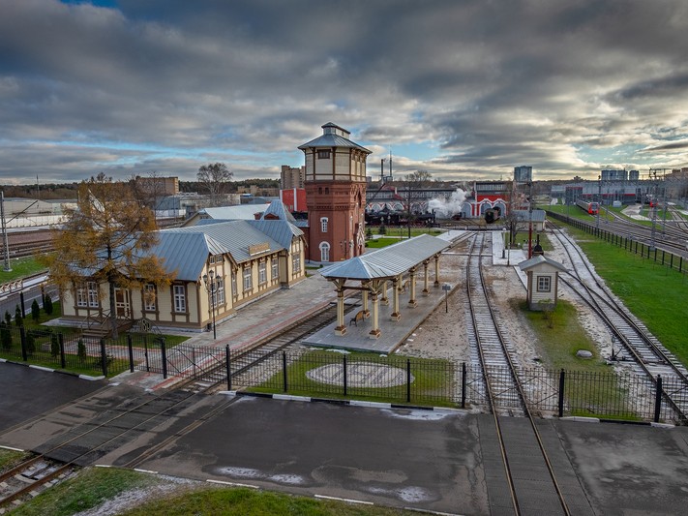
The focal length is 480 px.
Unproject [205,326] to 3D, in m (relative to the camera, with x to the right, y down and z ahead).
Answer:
(-6.87, 3.42, 24.26)

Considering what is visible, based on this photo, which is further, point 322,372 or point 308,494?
point 322,372

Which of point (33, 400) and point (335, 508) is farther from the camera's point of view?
point (33, 400)

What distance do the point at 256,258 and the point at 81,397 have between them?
15.4m

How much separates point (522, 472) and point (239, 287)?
67.5ft

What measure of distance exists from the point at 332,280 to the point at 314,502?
12.8 m

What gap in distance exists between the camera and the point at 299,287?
35.0 m

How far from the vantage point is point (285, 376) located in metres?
16.2

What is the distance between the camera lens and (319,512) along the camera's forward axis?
31.7ft

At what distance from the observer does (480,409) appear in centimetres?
1449

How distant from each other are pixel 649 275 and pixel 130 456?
3656cm

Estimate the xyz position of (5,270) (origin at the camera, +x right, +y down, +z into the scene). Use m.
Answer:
(-26.93, 1.01, 39.23)

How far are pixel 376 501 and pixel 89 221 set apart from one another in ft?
57.3

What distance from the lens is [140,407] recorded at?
15258 mm

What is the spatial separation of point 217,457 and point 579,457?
29.2 feet

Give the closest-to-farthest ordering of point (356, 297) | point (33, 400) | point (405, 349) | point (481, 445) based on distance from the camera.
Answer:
point (481, 445)
point (33, 400)
point (405, 349)
point (356, 297)

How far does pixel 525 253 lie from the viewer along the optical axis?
50.2 m

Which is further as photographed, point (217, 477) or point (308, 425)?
point (308, 425)

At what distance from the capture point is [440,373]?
17.8 meters

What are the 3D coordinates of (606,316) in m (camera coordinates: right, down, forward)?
(13.75, 3.05, 25.03)

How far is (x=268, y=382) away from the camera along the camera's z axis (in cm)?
1706

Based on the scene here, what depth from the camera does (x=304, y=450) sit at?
40.4 ft

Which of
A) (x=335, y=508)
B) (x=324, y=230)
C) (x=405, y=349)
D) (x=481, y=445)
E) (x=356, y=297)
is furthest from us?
(x=324, y=230)
